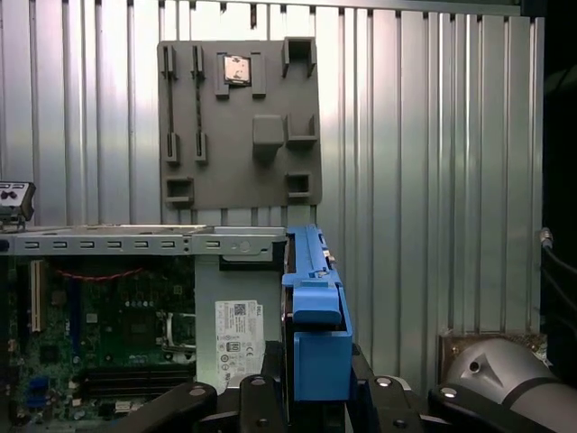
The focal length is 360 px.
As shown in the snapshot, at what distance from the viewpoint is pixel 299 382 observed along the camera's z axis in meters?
0.126

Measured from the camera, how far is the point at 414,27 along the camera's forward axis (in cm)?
48.9

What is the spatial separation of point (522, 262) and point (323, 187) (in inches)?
12.20

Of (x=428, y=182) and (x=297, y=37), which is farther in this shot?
(x=428, y=182)

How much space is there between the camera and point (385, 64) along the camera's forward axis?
0.486m

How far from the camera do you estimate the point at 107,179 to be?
0.454 meters

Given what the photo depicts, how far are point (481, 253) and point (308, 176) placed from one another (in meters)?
0.277

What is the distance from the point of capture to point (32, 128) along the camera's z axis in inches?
17.44

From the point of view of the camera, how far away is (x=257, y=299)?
320 mm

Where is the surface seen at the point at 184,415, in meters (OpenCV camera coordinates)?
(-0.028, 0.053, 0.096)

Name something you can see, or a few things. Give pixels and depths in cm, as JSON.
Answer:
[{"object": "disk", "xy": [315, 316], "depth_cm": 12.3}, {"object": "grey parts holder", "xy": [239, 125], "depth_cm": 46.0}]

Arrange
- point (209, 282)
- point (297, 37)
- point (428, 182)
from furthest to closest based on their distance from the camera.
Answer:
point (428, 182)
point (297, 37)
point (209, 282)

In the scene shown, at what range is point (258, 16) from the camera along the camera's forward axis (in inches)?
18.44

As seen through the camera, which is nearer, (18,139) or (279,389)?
(279,389)

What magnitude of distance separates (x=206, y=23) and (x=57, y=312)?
16.27 inches

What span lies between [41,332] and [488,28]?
2.361ft

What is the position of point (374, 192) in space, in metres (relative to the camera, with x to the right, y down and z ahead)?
(0.117, -0.039, 0.486)

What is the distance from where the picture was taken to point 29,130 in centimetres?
44.2
